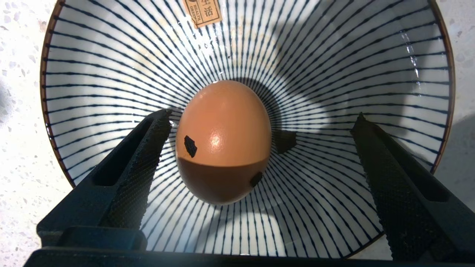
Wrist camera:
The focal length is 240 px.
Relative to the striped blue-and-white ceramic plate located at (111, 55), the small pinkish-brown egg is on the right in the image.
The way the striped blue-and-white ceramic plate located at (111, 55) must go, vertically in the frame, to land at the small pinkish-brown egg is down.
